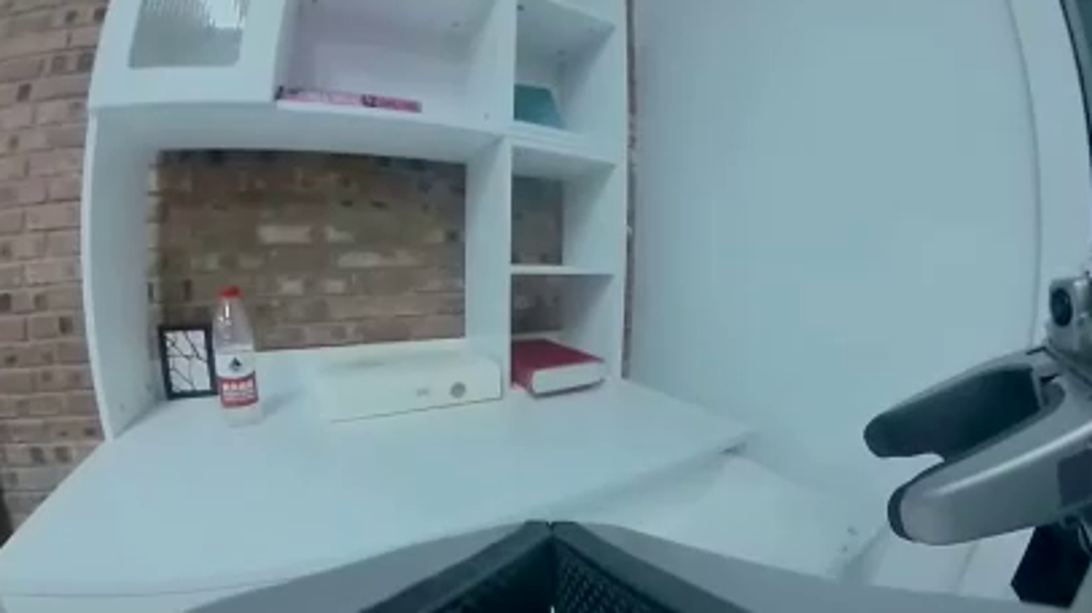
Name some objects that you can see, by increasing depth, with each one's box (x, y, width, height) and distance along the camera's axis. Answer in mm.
- plastic water bottle: [212, 288, 49, 137]; 548 mm
- white box: [315, 350, 188, 72]; 646 mm
- black picture frame: [156, 323, 59, 78]; 658 mm
- red book: [511, 339, 94, 59]; 789 mm
- teal book: [514, 83, 51, 46]; 951 mm

